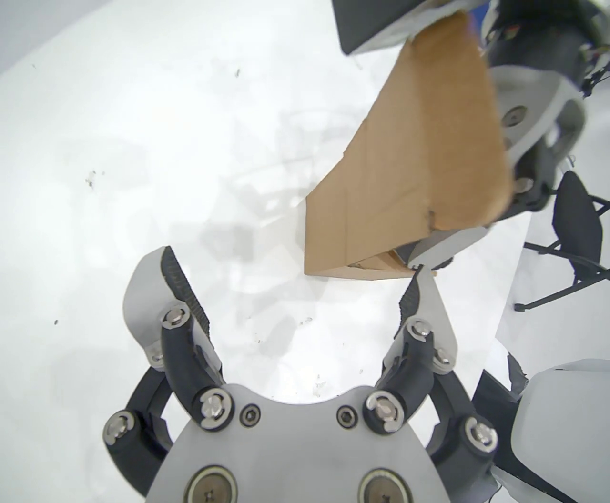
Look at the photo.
1. How far off is pixel (523, 116) from whoever took this picture (centimetres)?
10.1
2. Which of these is closer to the viewer: pixel (459, 151) or pixel (103, 104)?
pixel (459, 151)
3. Does the gap between the lens and pixel (192, 282) exceed 8 cm?
yes
4. Please give distance of pixel (523, 116) from pixel (367, 360). I need it in centimetres.
22.1
5. Is pixel (244, 28) at a shallower depth than pixel (157, 155)?
no
